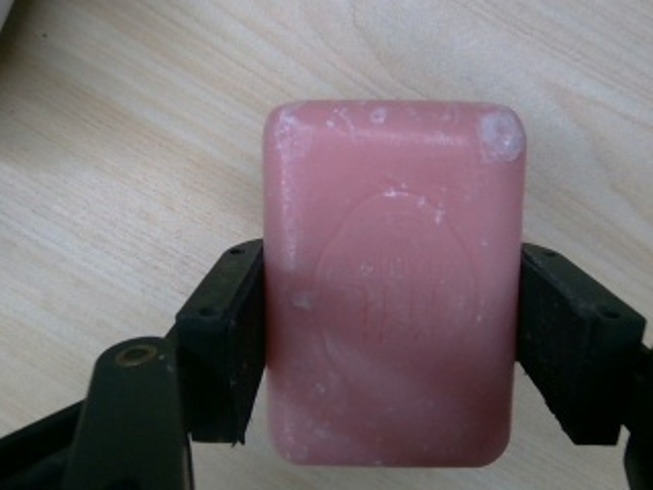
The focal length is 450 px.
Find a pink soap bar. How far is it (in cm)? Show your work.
Pixel: (394, 176)
Opposite edges: (393, 103), (393, 464)
Size in pixels = 464 - 103 = 361 px
Physical size ~ 7.0 cm
Distance = focal length * physical size / size in pixels = 450 * 7.0 / 361 = 8.7 cm
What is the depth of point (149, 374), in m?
0.06
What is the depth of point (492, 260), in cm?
8.3
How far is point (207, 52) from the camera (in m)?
0.14
